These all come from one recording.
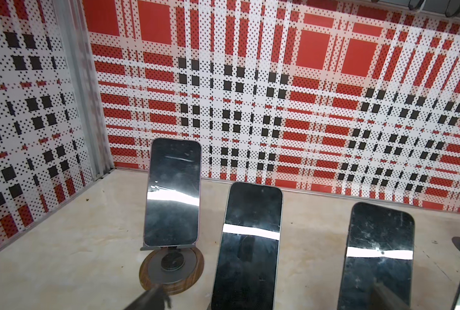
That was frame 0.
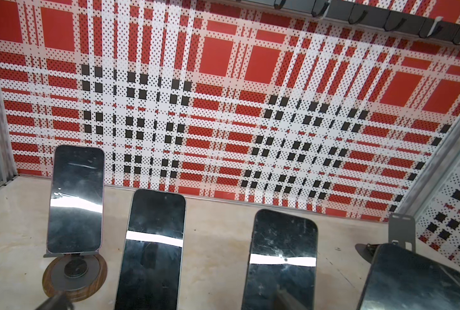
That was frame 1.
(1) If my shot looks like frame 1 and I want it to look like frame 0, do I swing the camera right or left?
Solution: Left.
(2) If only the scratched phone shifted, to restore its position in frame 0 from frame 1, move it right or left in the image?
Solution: Right.
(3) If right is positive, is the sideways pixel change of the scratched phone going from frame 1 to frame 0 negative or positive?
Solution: Positive.
